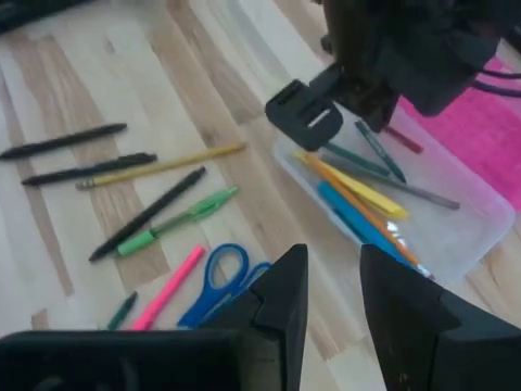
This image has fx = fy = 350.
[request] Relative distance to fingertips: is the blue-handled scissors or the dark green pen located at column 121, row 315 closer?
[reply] the blue-handled scissors
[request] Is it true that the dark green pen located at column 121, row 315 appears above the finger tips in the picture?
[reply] no
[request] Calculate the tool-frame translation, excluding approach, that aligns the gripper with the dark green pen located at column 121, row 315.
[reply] left 17.9 centimeters / down 16.2 centimeters
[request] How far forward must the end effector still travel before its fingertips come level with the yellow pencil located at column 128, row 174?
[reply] 26.9 centimeters
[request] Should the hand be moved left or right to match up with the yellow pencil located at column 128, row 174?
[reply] left
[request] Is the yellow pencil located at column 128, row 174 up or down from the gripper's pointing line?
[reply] down
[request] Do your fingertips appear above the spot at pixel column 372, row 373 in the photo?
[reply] yes
